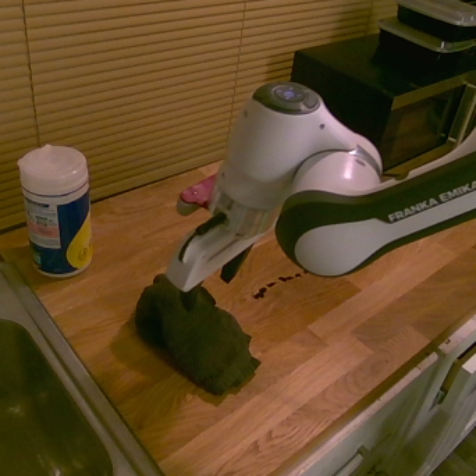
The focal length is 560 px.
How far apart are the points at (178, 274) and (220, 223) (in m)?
0.084
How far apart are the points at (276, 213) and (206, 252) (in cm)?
9.5
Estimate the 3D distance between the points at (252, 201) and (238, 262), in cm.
19.7
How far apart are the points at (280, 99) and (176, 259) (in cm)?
23.0
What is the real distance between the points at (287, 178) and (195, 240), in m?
0.125
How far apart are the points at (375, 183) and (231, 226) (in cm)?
17.8
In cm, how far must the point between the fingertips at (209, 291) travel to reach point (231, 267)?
4.8
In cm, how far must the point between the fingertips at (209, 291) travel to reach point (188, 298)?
5.4
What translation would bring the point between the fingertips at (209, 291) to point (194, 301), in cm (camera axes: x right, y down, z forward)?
-2.1, 0.4, -5.4
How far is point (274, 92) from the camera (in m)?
0.589
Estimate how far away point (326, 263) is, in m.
0.542
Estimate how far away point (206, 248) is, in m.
0.644
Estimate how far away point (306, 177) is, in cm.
57.7
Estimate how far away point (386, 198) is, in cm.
50.4
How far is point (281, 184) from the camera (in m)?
0.623
